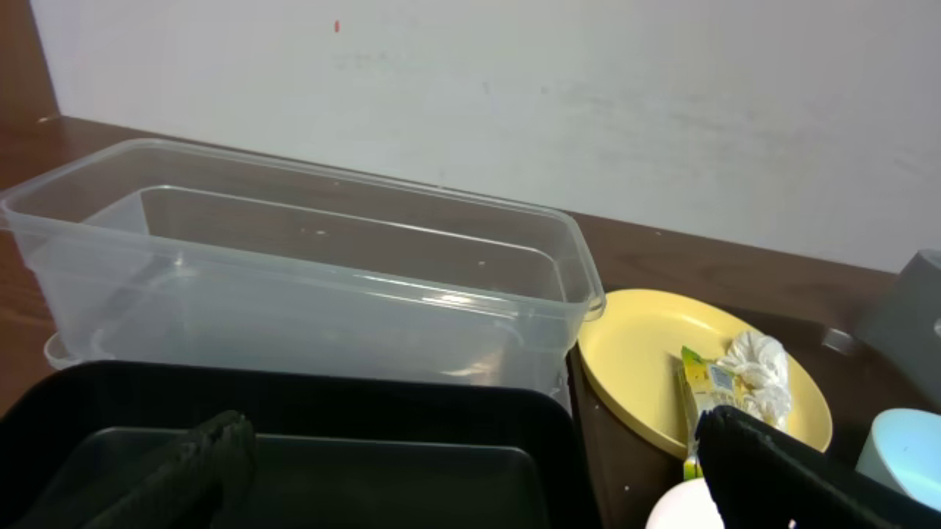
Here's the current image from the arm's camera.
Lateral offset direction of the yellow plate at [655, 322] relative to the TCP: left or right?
right
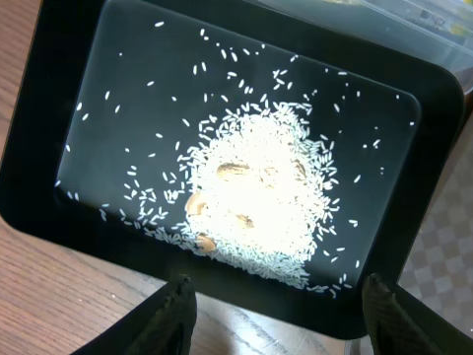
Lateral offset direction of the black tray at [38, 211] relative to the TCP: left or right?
left
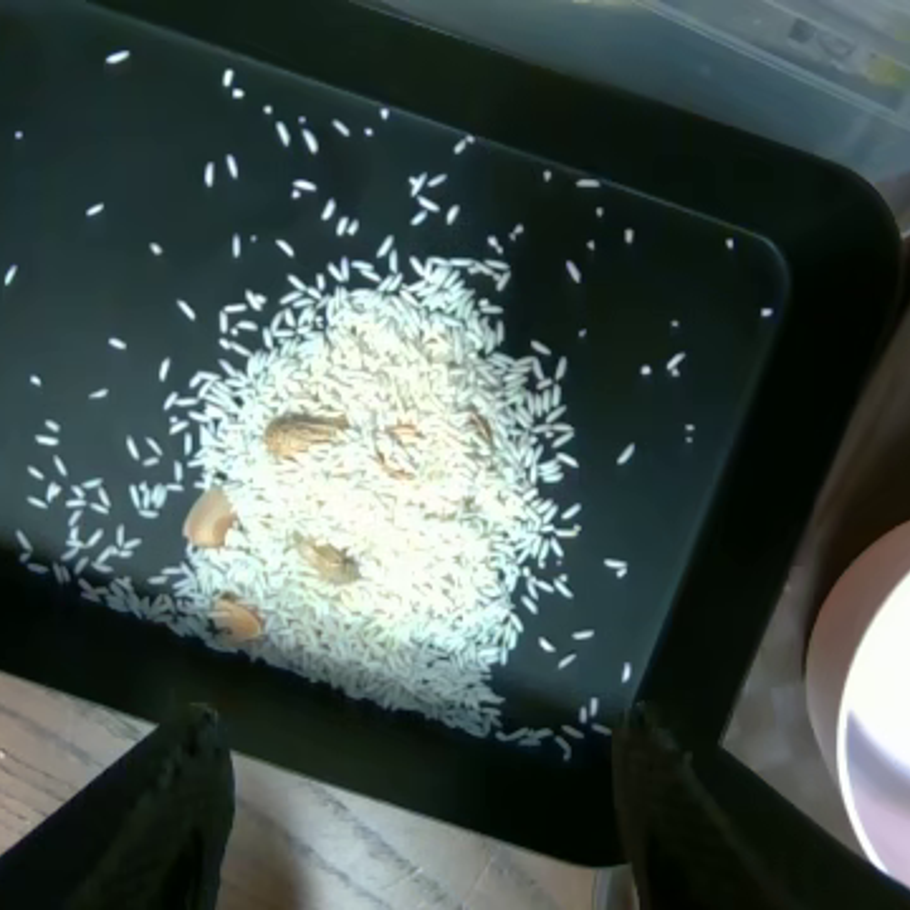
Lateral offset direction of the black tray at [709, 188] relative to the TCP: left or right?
right
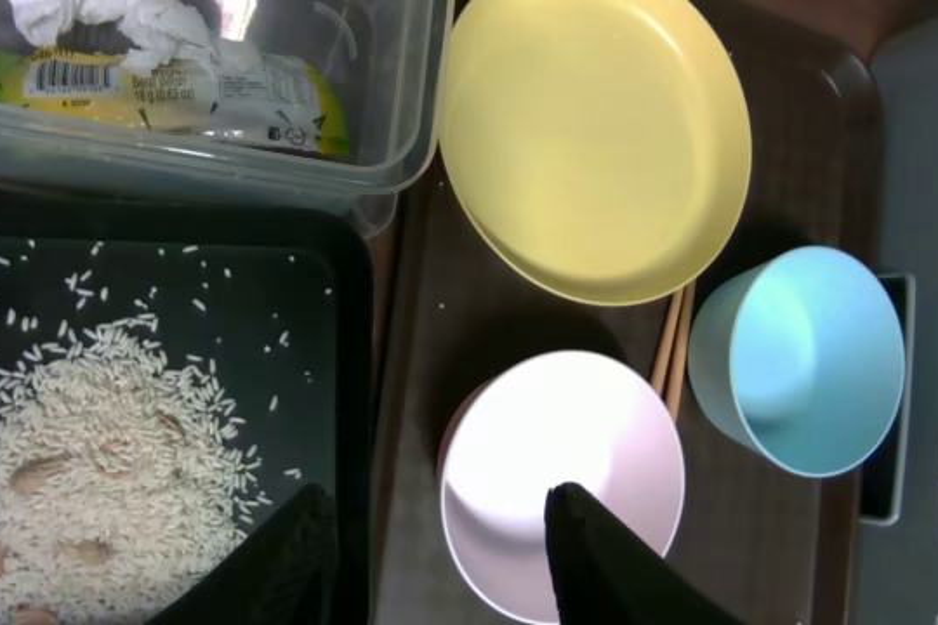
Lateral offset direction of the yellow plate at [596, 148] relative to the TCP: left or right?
right
